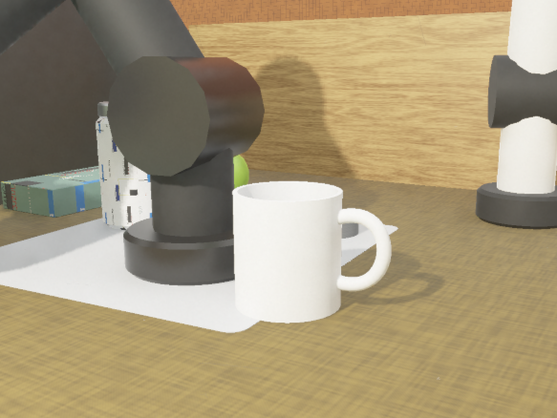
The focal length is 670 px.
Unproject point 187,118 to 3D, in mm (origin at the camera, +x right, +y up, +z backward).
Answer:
(-68, 67, -502)

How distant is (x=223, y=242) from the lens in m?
0.529

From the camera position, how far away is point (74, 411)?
0.338m

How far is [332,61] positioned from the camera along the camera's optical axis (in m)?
1.007

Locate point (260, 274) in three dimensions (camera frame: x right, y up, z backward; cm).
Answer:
(-1.2, -4.4, -44.9)

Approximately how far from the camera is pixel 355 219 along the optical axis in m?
0.452

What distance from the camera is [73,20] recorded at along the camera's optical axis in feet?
3.678

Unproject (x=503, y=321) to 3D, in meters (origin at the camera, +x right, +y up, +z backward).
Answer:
(0.154, -0.077, -0.452)

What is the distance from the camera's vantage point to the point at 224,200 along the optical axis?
553 mm

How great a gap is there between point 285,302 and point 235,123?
0.163 m

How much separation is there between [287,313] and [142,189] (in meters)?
0.304

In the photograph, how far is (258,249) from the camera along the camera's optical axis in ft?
1.463

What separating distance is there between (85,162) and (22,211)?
38.0cm

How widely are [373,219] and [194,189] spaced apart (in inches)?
6.26

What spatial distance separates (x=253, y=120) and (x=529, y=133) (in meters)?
0.316

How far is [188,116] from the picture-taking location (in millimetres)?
501

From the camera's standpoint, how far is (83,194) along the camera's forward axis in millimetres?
804
